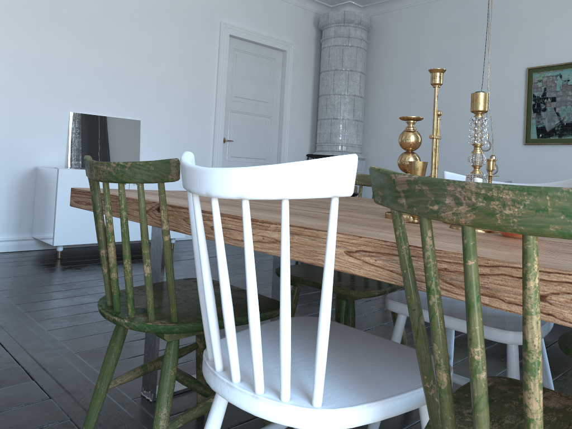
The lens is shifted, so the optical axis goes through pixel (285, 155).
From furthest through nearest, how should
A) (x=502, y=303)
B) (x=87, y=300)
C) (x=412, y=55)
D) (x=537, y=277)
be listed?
(x=412, y=55) > (x=87, y=300) > (x=502, y=303) > (x=537, y=277)

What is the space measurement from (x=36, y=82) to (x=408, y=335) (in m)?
3.67

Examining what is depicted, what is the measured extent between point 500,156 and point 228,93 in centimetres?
313

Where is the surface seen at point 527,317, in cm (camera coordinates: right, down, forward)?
(25, 16, 50)

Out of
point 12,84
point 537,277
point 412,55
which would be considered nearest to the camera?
point 537,277

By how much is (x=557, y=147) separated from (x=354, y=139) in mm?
2308

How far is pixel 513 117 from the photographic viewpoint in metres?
5.26

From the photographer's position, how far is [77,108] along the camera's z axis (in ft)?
14.9

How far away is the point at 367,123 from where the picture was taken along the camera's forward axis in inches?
262

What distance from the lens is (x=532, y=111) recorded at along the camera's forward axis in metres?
5.12

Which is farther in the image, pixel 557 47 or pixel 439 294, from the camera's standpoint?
pixel 557 47

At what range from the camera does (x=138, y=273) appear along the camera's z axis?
359 centimetres

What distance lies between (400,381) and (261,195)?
45 centimetres

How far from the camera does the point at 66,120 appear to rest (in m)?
4.47

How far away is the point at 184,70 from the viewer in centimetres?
532

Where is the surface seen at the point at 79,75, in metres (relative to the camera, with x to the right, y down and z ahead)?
(-1.91, -0.75, 4.55)

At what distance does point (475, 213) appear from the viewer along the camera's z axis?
53cm

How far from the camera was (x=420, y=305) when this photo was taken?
26.0 inches

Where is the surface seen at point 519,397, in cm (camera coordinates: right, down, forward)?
(40, 42, 85)

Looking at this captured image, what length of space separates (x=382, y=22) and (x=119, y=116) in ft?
12.1

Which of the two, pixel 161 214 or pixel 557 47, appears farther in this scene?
pixel 557 47

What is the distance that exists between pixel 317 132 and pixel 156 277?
4.96 meters

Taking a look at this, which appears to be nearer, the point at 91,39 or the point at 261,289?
the point at 261,289
